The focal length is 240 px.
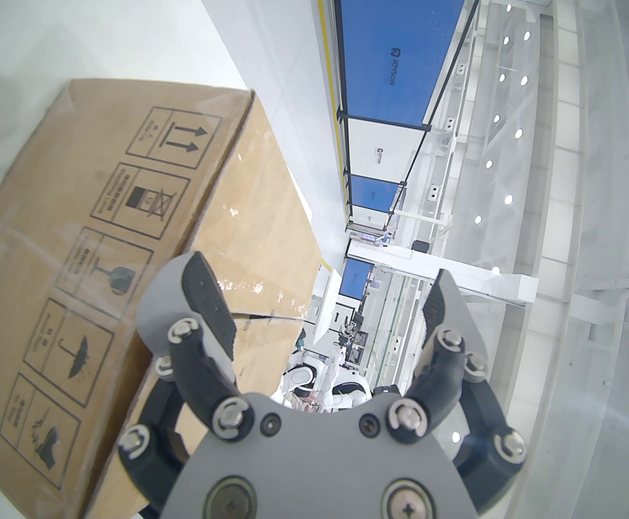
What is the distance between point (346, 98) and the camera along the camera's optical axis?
2627mm

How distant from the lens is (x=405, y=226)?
250.90 inches

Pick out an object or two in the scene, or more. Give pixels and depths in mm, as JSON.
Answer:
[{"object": "cardboard", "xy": [99, 207], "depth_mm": 112}]

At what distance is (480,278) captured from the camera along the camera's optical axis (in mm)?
4639

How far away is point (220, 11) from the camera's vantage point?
0.940 m

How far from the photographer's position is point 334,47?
2118 mm

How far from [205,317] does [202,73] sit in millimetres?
312

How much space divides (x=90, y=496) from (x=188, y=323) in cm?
9.3

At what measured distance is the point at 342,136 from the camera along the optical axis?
129.59 inches

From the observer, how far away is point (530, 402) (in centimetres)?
377.2

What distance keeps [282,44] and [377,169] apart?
2671 millimetres

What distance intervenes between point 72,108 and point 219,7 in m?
1.299

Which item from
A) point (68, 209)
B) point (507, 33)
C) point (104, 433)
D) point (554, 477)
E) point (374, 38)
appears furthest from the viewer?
point (507, 33)

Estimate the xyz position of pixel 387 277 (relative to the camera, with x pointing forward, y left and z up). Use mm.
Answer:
(7014, -2004, -531)

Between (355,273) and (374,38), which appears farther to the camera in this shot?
(355,273)

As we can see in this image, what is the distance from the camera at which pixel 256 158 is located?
0.136 meters

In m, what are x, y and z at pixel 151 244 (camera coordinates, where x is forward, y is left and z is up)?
(0.103, 0.076, 0.007)
